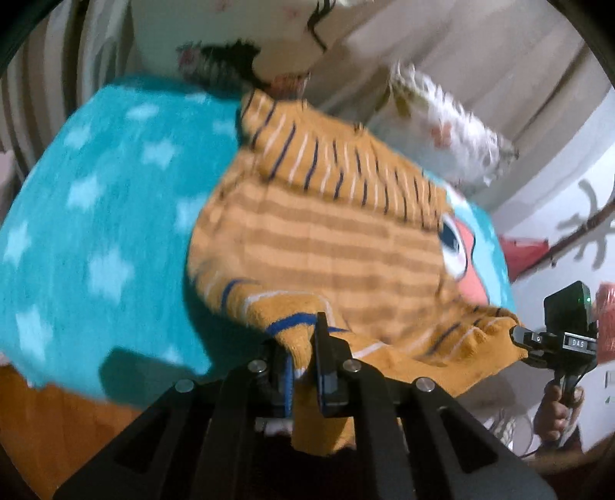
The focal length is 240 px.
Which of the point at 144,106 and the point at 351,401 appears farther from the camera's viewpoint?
the point at 144,106

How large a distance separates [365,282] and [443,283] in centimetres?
18.1

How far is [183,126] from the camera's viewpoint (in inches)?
10.46

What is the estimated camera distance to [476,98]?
1.188 ft

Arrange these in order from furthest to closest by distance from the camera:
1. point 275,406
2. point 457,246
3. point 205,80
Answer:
point 457,246 > point 205,80 > point 275,406

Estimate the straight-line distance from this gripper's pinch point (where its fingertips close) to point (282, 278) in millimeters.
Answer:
105

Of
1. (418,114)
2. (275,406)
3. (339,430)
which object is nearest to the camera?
(275,406)

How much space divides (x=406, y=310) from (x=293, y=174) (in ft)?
0.75

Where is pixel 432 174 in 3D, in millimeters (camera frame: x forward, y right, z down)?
(546, 349, -222)

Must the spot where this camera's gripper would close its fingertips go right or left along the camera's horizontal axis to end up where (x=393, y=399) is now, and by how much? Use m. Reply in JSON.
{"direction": "right", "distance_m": 0.030}

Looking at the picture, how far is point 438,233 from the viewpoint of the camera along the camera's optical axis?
1.349ft

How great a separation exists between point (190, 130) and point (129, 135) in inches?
3.54

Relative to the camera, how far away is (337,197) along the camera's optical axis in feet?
1.03

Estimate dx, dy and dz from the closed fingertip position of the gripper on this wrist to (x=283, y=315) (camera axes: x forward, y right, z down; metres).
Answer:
(-0.023, -0.010, -0.007)

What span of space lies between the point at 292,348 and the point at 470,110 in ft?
2.16

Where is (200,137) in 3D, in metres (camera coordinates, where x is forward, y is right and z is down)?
(0.269, -0.141, -0.161)

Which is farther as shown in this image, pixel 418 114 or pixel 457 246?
pixel 457 246

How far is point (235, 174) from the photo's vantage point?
24.8 cm

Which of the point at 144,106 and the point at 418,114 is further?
the point at 418,114

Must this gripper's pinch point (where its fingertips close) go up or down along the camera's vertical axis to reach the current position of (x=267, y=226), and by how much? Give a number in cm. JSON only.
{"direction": "up", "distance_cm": 6.7}

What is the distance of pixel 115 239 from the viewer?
174 millimetres

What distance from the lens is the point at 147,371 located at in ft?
0.47

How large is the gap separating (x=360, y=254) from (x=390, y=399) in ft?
0.78

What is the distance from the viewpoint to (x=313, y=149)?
1.000 ft

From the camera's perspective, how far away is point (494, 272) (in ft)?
1.62

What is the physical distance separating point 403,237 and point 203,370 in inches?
12.48

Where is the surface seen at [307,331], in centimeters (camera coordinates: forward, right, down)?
(10.1, 0.2, 3.3)
